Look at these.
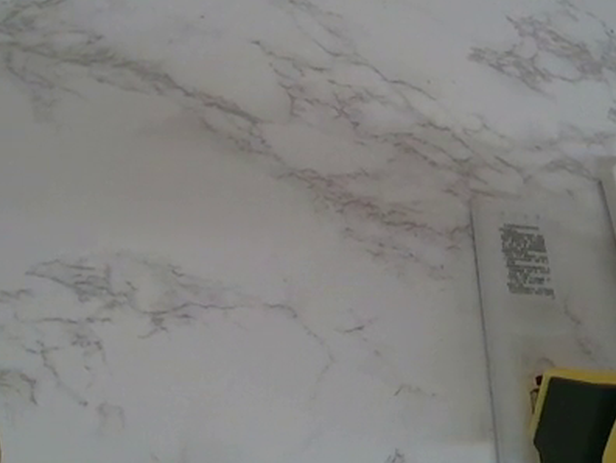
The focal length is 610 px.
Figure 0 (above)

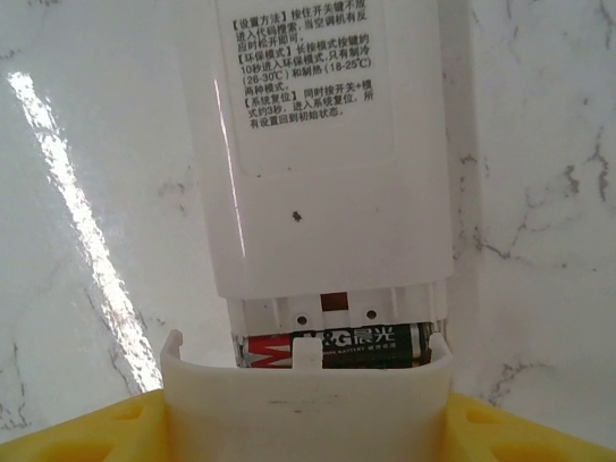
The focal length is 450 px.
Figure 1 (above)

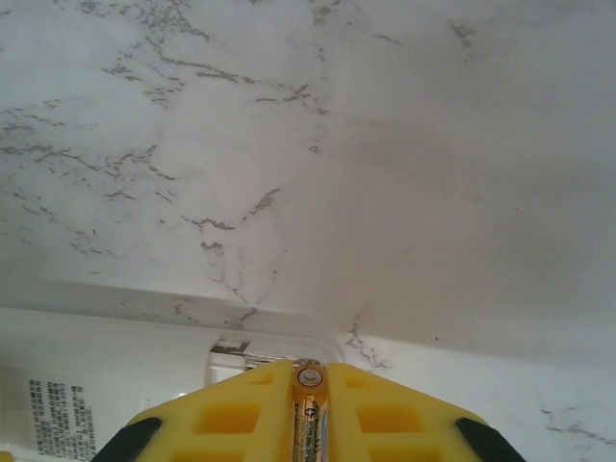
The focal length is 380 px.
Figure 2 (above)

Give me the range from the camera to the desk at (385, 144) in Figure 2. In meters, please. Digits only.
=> 0.097
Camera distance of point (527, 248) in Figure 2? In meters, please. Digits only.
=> 0.095
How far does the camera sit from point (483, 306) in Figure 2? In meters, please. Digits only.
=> 0.099
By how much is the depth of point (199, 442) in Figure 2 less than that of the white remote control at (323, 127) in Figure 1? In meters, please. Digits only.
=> 0.032
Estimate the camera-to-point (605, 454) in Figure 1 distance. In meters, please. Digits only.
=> 0.065
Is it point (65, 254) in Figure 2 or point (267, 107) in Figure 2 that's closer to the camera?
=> point (267, 107) in Figure 2
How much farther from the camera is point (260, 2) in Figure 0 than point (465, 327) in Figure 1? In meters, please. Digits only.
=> 0.266
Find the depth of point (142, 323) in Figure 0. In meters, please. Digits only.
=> 0.292
